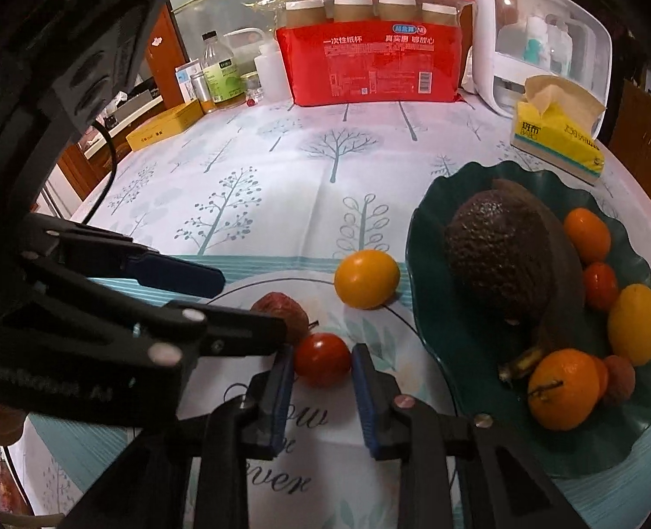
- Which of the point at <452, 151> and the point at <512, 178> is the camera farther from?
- The point at <452, 151>.
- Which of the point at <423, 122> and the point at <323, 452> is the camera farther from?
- The point at <423, 122>.
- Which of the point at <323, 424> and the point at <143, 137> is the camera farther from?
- The point at <143, 137>.
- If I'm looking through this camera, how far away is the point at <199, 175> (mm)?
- 290 mm.
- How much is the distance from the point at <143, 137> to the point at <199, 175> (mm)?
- 361 mm.
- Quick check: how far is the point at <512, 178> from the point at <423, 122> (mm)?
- 170 mm.
